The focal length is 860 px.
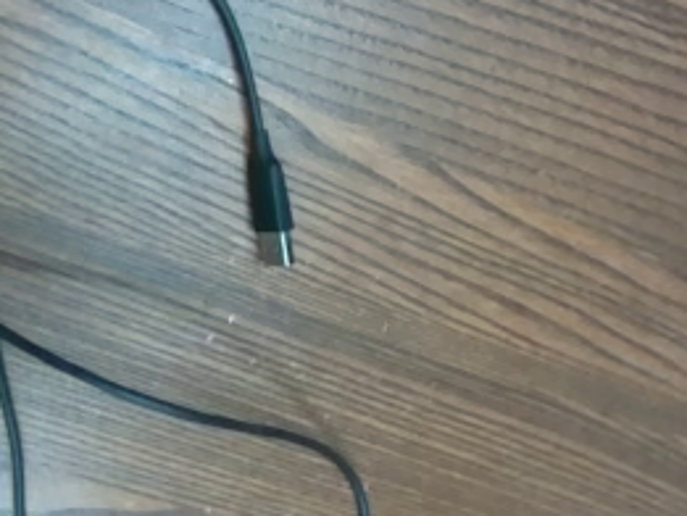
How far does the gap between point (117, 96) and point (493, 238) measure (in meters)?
0.162

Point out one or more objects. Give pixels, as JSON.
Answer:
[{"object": "cable", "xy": [17, 427]}]

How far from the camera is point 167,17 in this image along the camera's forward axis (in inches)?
11.50

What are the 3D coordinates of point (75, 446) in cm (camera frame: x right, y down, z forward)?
(-10.1, 7.1, 30.9)

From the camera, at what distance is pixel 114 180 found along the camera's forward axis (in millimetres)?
296

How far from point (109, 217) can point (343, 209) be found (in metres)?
0.090

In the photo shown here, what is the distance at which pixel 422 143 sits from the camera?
342mm

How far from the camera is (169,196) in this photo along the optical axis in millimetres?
305

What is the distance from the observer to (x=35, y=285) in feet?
0.955

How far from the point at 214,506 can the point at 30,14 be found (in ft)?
0.654

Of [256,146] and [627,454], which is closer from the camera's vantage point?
[256,146]

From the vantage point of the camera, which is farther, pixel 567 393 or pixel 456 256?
pixel 567 393

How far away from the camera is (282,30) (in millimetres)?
310

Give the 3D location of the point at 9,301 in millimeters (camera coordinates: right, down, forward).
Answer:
(-118, 15, 288)

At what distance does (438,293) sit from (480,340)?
0.030m

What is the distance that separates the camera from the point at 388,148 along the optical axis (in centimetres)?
33.6

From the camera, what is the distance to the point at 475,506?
15.30 inches

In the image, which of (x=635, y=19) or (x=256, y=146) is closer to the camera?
(x=256, y=146)
